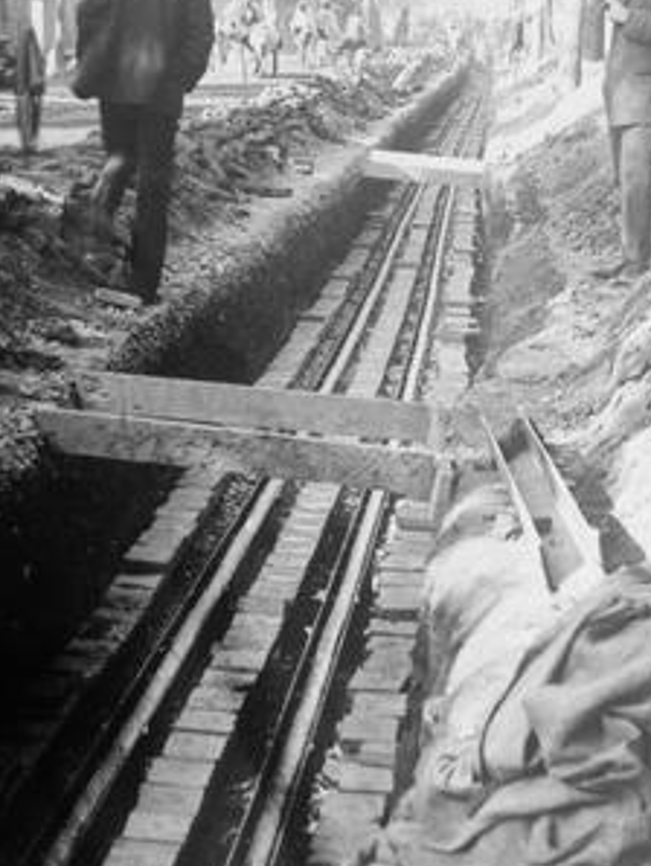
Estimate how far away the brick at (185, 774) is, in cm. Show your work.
Edge pixels: (149, 770), (213, 774)
Actual span ≈ 19.1 cm
Span in pixels = √((213 - 149)² + (774 - 770)²) = 64 px
Focal length ≈ 1500 px
Depth = focal length · actual span / span in pixels = 1500 · 19.1 / 64 = 447.7 cm
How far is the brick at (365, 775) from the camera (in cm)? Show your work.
Edge pixels: (338, 776), (393, 778)
Actual span ≈ 16.7 cm
Span in pixels = √((393 - 338)² + (778 - 776)²) = 55 px
Depth = focal length · actual span / span in pixels = 1500 · 16.7 / 55 = 455.5 cm
